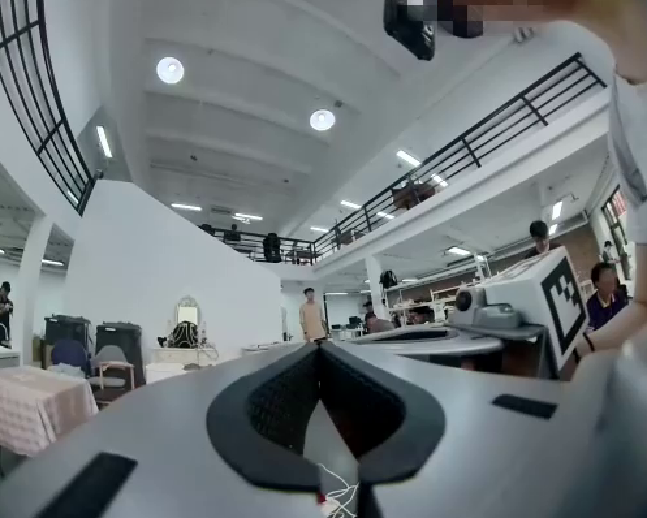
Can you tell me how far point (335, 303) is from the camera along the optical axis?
19.862ft

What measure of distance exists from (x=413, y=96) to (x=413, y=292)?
4.137 m

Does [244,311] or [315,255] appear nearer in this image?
[244,311]

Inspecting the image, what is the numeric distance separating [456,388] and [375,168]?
5.628m

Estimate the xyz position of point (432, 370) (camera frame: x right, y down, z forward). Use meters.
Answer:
(0.046, 0.047, 0.070)

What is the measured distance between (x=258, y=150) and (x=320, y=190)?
2.085 m

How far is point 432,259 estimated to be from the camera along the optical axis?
15.754 ft

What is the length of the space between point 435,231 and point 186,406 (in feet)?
13.256

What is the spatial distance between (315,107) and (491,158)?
3.557m

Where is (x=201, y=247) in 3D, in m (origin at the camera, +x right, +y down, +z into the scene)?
(-2.090, -0.182, 3.026)

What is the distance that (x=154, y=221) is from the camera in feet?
8.649

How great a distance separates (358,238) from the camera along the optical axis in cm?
468.3

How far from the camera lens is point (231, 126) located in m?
3.682

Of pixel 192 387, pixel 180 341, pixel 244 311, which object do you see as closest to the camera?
pixel 192 387

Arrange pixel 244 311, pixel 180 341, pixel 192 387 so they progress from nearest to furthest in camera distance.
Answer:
pixel 192 387 < pixel 180 341 < pixel 244 311

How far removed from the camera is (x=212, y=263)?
121.13 inches

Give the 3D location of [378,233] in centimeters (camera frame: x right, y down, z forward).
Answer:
(112.8, -52.3, 395.1)

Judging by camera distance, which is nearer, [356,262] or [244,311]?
[244,311]

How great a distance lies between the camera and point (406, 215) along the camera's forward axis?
3533mm

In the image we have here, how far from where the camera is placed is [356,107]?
11.946 ft

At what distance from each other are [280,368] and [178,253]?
3574 millimetres

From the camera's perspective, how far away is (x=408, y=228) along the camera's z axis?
3.584 meters
